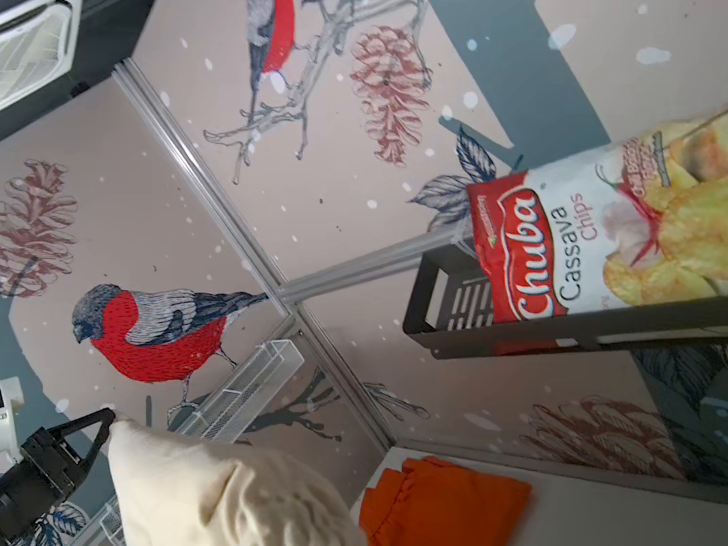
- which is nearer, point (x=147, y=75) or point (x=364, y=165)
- Point (x=364, y=165).
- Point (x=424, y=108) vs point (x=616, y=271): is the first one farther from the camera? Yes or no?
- Yes.
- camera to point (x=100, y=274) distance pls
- 76.0 centimeters.
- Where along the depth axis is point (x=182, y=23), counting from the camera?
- 73.3 centimeters.
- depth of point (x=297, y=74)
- 68.7 centimeters.
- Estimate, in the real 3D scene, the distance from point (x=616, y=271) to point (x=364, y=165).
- 37.0 centimeters.
